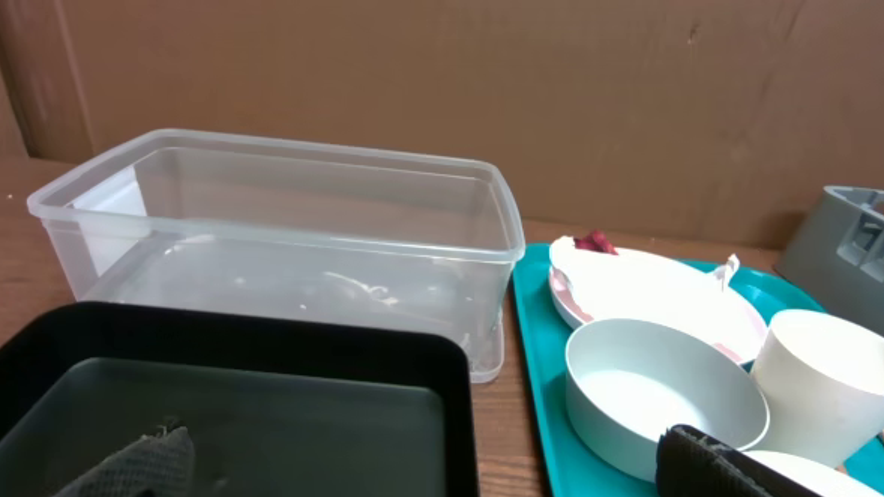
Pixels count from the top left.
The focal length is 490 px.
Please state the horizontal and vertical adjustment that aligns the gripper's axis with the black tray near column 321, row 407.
left: 2.7 inches and down: 5.7 inches

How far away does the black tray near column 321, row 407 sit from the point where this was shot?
12.3 inches

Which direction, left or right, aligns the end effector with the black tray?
left

